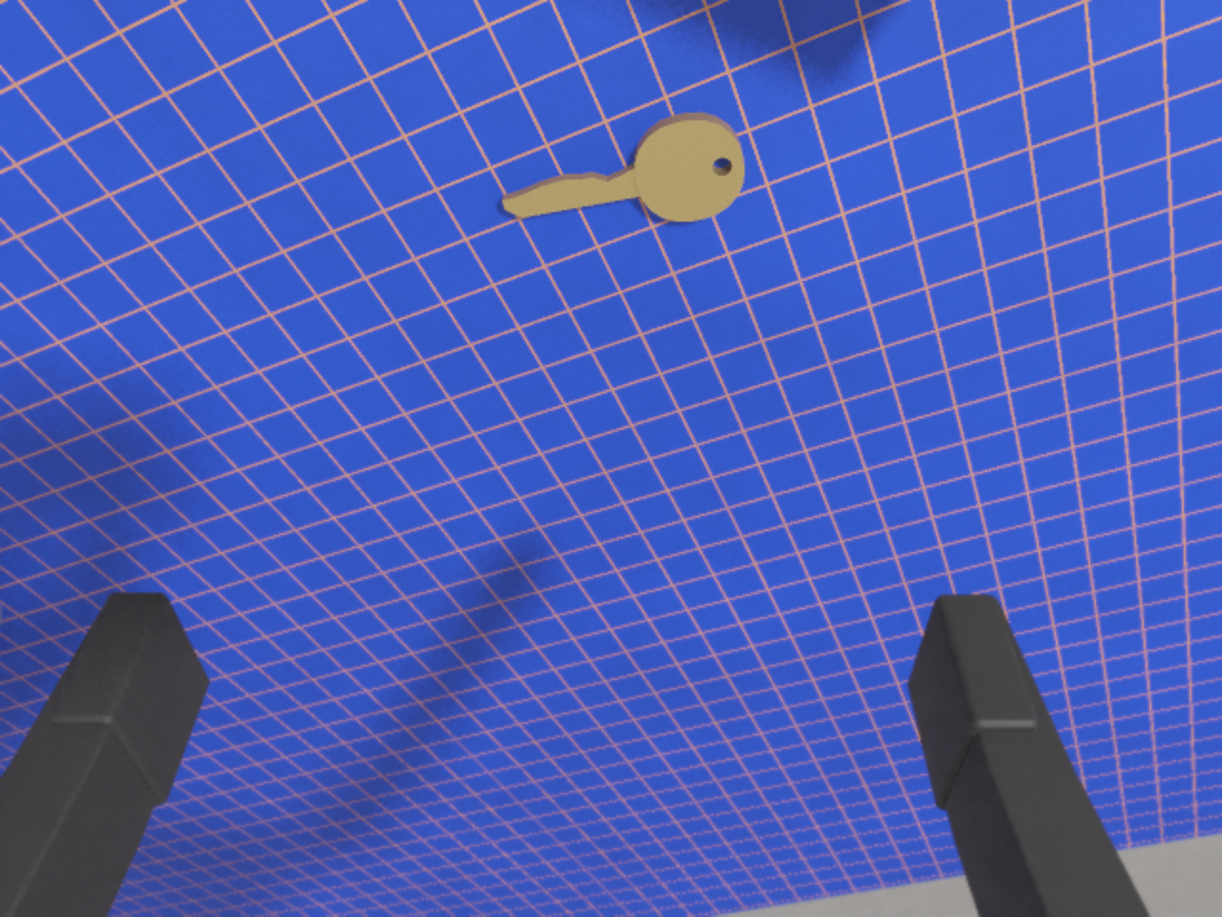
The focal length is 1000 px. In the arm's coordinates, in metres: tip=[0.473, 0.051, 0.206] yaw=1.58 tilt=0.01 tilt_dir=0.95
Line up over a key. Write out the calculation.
Key: pixel (653, 174)
Where the gripper would land: (577, 202)
Error right in the picture ≈ 0.016 m
Error up in the picture ≈ 0.006 m
Picture right, in the arm's axes = (cos(yaw), sin(yaw)) = (cos(1.58), sin(1.58)) = (-0.009, 1.000)
Picture up, in the arm's axes = (-sin(yaw), cos(yaw)) = (-1.000, -0.009)
Move = error right · picture right + error up · picture up = 0.016 · (-0.009, 1.000) + 0.006 · (-1.000, -0.009) = (-0.006, 0.016) m
Target = tip + move = (0.473, 0.051) + (-0.006, 0.016) = (0.467, 0.067) m
Length of the move = √((-0.006)² + 0.016²) = 0.017 m
Lined up before the move (within 0.02 m)? 0.017 < 0.02, so yes
